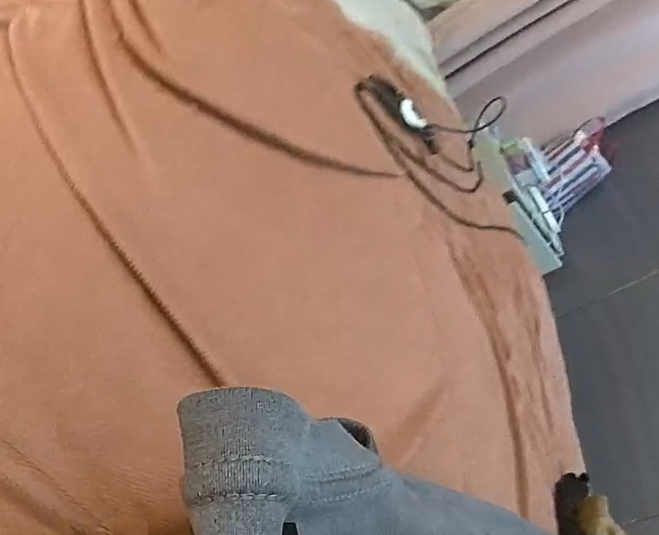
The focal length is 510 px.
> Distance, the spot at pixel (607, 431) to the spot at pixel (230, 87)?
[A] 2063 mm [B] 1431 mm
B
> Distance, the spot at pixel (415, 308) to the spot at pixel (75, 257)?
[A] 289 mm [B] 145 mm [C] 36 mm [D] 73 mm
A
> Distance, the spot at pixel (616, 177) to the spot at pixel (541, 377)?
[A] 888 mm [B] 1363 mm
B
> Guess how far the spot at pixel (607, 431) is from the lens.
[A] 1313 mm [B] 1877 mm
A
